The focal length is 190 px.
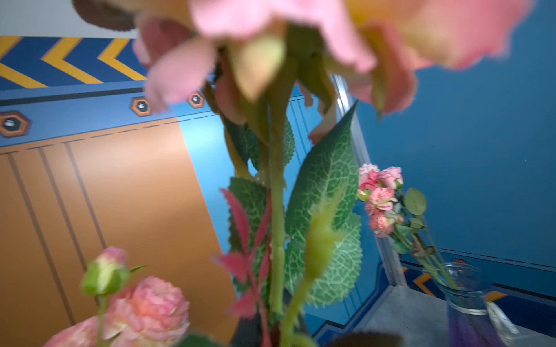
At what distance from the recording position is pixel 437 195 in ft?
1.988

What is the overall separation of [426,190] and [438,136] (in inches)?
6.68

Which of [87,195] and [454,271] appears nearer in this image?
[87,195]

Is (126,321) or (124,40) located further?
(124,40)

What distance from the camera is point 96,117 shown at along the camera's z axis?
398mm

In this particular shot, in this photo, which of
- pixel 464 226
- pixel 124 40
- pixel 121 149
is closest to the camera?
pixel 121 149

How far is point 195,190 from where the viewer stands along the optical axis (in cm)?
47.4

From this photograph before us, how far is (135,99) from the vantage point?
437 mm

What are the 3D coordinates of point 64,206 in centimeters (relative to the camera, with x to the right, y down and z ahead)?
(-38.3, 6.3, 35.8)

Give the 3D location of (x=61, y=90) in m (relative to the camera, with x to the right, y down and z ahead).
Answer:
(-0.410, -0.146, 0.377)

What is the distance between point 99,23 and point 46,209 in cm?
46.1

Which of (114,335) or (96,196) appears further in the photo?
(96,196)

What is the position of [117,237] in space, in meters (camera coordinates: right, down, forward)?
(-0.311, 0.127, 0.390)

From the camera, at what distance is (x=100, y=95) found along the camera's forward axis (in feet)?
1.333

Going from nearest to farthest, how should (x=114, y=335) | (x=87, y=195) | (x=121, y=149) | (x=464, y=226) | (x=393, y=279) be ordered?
1. (x=114, y=335)
2. (x=87, y=195)
3. (x=121, y=149)
4. (x=464, y=226)
5. (x=393, y=279)

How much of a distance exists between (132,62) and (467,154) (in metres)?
0.870

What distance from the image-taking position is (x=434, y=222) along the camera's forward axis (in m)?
0.635

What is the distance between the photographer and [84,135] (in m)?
0.385

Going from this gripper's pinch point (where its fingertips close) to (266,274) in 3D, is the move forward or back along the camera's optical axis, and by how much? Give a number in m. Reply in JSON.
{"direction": "back", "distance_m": 0.021}

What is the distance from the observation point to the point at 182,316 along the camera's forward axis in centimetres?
18.2

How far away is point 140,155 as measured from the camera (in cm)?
42.7

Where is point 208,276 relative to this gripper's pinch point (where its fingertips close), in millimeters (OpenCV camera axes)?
(-151, 187, 369)

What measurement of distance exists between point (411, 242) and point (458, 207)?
26.1cm

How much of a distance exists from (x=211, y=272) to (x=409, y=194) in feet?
1.677

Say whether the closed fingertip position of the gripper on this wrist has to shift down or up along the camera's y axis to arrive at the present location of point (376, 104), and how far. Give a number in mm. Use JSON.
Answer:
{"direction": "up", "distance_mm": 70}

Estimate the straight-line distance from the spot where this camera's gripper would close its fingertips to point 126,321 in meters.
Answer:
0.146

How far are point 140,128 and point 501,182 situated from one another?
2.877 ft
